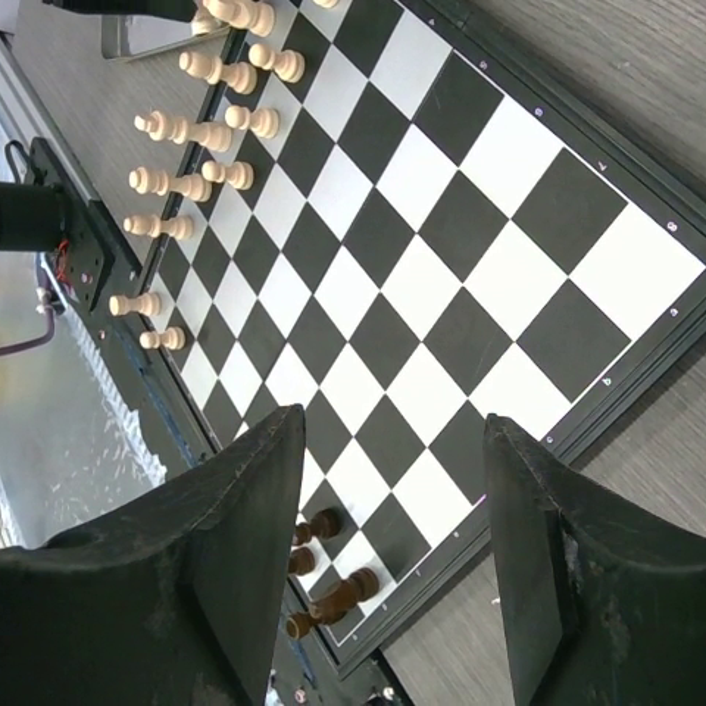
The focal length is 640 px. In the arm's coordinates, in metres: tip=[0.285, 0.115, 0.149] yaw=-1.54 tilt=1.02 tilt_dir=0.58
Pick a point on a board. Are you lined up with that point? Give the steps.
Board: pixel (456, 271)
Spot straight below the gripper: (603, 383)
Offset right in the picture ~ -0.069 m
Offset up in the picture ~ 0.044 m
Picture right, in the arm's axes = (cos(yaw), sin(yaw)) = (cos(-1.54), sin(-1.54)) = (0.031, -1.000)
Picture up, in the arm's axes = (-sin(yaw), cos(yaw)) = (1.000, 0.031)
Move = offset right * picture right + offset up * picture up = -0.069 * (0.031, -1.000) + 0.044 * (1.000, 0.031) = (0.042, 0.070) m
Goal = tip + move = (0.285, 0.115) + (0.042, 0.070) = (0.327, 0.185) m
Length of the move = sqrt(0.042**2 + 0.070**2) = 0.082 m
Lined up (within 0.02 m)? 0.082 >= 0.02, so no
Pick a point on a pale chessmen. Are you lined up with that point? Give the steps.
Pale chessmen: pixel (283, 62)
Spot straight below the gripper: (603, 383)
Offset right in the picture ~ -0.171 m
Offset up in the picture ~ 0.156 m
Picture right, in the arm's axes = (cos(yaw), sin(yaw)) = (cos(-1.54), sin(-1.54)) = (0.031, -1.000)
Picture up, in the arm's axes = (-sin(yaw), cos(yaw)) = (1.000, 0.031)
Move = offset right * picture right + offset up * picture up = -0.171 * (0.031, -1.000) + 0.156 * (1.000, 0.031) = (0.151, 0.176) m
Goal = tip + move = (0.285, 0.115) + (0.151, 0.176) = (0.436, 0.291) m
Length of the move = sqrt(0.151**2 + 0.176**2) = 0.232 m
Lined up (within 0.02 m)? 0.232 >= 0.02, so no
